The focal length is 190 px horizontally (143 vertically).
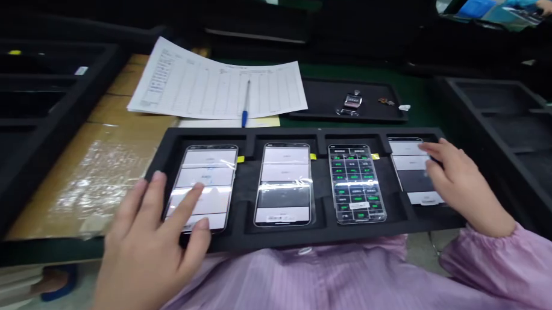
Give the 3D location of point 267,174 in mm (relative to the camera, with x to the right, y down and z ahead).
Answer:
(-11, 39, 311)

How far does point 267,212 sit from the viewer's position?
28.5cm

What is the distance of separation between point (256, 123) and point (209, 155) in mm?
107

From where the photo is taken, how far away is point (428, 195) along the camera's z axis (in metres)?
0.275

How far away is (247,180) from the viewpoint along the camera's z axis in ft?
1.026

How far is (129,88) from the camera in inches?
15.97

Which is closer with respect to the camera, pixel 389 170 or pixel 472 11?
pixel 389 170

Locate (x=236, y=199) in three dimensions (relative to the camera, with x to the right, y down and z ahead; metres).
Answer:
(-0.052, 0.082, 0.304)

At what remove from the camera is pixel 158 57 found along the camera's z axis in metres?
0.388

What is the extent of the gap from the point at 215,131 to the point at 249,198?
0.484 ft

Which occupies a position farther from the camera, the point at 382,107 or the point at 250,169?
the point at 382,107

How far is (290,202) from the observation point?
0.288 meters

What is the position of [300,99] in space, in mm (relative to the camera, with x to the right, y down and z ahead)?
(47, -145, 363)

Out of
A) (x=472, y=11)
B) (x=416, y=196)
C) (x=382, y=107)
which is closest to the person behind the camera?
(x=416, y=196)

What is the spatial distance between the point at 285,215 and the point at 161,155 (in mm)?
215

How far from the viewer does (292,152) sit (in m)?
0.323

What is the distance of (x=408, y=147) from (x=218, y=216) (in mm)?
337

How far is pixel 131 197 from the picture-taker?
0.240 m

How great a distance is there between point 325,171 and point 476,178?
0.671 ft

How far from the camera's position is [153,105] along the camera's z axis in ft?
1.196

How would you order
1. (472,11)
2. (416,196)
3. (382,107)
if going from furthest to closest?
(472,11) → (382,107) → (416,196)

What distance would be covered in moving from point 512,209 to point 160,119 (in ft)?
2.029
